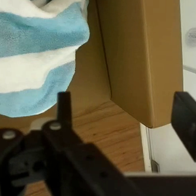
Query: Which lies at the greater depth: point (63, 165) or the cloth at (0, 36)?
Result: The cloth at (0, 36), it's more distant.
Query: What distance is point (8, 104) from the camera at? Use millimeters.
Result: Around 634 millimeters.
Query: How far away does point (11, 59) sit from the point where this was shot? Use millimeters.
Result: Approximately 570 millimeters.
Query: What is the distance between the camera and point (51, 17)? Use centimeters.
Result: It's 56.9 centimeters away.
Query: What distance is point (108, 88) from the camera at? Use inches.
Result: Roughly 39.2 inches from the viewpoint.
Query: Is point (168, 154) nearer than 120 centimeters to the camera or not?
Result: No
